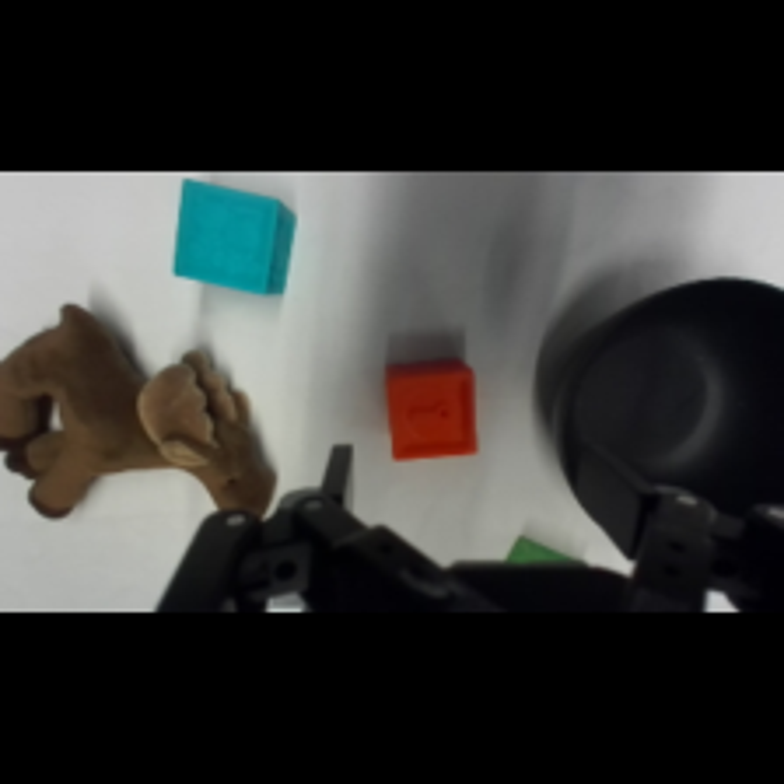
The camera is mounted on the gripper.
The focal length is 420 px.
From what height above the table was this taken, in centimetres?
31.7 centimeters.

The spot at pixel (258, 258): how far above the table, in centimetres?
4.3 centimeters.

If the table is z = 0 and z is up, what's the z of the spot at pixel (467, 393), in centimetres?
5.2 centimeters.

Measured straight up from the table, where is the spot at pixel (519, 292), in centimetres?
0.0 centimeters.

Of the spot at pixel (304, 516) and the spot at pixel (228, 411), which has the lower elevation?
The spot at pixel (228, 411).

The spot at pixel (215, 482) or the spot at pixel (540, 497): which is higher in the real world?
The spot at pixel (215, 482).

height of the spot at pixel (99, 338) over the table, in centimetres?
2.7 centimeters.

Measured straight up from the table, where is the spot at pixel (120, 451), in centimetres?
4.4 centimeters.

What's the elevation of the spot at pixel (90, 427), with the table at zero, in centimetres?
4.4 centimeters.

